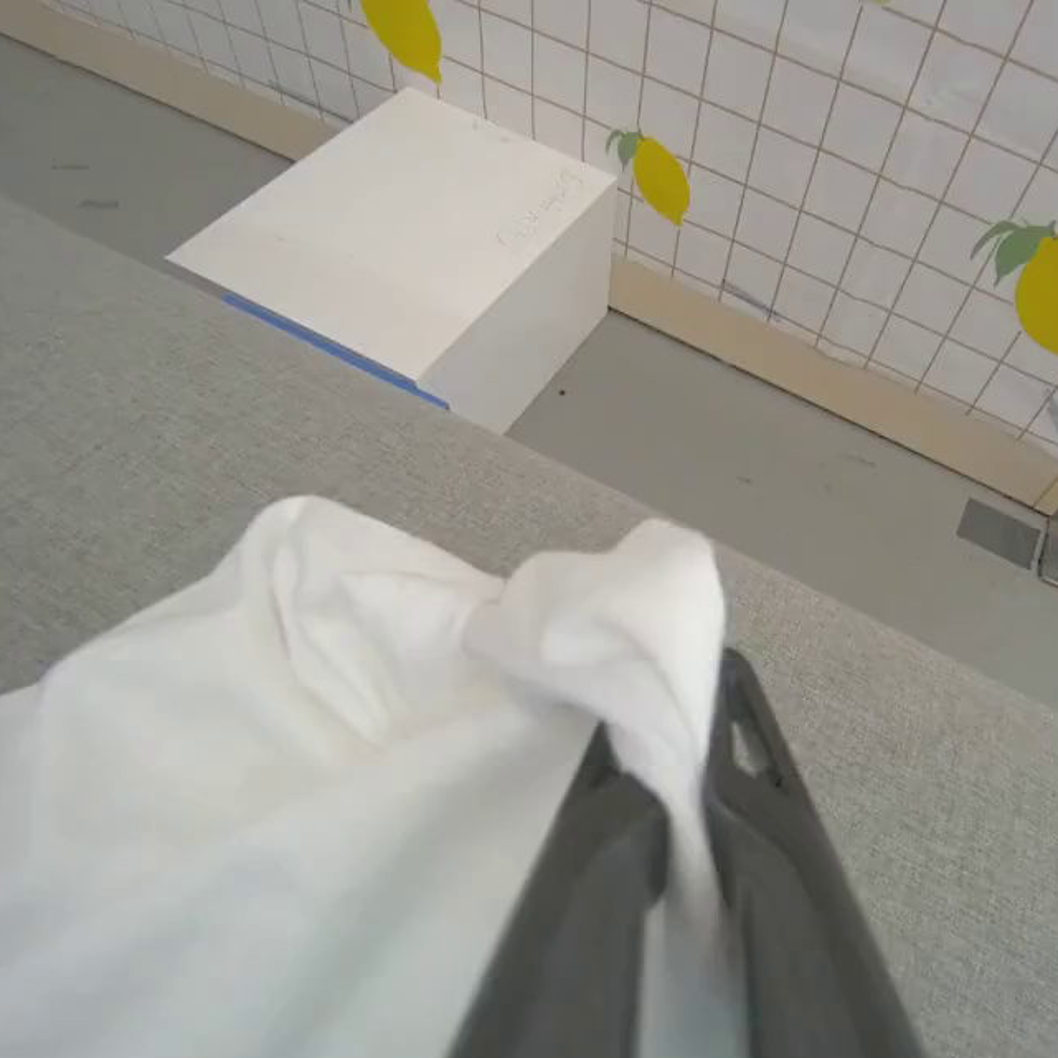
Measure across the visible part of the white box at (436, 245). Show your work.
True size ≈ 28.9 cm
Opposite edges: (285, 171), (594, 324)
Apparent size = √((594 − 285)² + (324 − 171)²) = 345 px
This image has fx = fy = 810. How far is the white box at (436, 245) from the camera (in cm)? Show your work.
Depth = focal length × true size / apparent size = 810 × 28.9 / 345 = 67.9 cm
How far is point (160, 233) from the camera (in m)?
0.81
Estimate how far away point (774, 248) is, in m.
0.69
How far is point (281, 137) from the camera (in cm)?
85.8
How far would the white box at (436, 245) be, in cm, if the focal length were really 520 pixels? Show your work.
Depth = focal length × true size / apparent size = 520 × 28.9 / 345 = 43.6 cm
